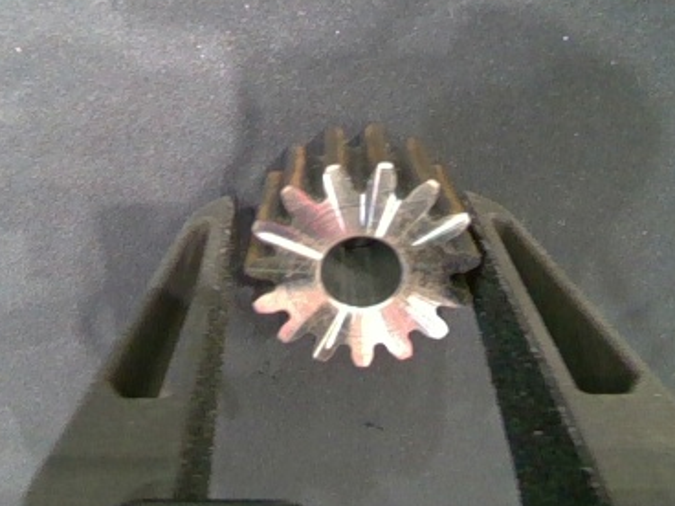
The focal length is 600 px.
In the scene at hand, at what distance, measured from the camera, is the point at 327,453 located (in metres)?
0.16

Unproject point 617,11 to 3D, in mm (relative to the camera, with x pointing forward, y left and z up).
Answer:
(111, -50, 44)

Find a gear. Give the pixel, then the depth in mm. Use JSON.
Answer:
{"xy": [358, 263], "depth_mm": 111}

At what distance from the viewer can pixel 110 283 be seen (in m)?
0.14

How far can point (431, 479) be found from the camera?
0.17 meters

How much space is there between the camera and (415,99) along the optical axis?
117mm

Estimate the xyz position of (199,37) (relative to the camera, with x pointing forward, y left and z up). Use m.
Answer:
(0.111, 0.026, 0.041)

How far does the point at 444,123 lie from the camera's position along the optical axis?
119 millimetres

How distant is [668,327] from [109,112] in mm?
133

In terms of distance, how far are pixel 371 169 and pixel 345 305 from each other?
2.5 cm

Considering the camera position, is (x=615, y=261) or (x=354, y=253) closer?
(x=354, y=253)

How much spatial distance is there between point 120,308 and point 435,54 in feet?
0.30

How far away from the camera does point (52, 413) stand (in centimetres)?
15.4

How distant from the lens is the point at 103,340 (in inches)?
5.63

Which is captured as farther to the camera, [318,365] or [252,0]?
[318,365]

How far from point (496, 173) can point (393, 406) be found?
0.214ft

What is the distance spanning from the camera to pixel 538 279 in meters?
0.10

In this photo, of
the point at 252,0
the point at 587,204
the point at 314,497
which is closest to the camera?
the point at 252,0
